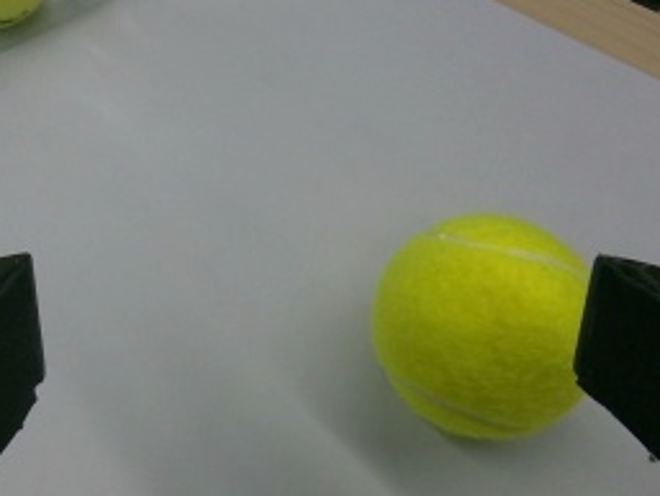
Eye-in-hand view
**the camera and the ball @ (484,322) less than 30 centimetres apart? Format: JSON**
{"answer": true}

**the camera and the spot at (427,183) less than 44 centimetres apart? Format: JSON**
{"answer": true}

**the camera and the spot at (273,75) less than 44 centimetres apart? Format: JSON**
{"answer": true}

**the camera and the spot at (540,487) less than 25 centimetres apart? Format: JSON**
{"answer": true}

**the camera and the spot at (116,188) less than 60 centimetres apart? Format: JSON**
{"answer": true}

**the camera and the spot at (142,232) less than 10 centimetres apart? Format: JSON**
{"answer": false}

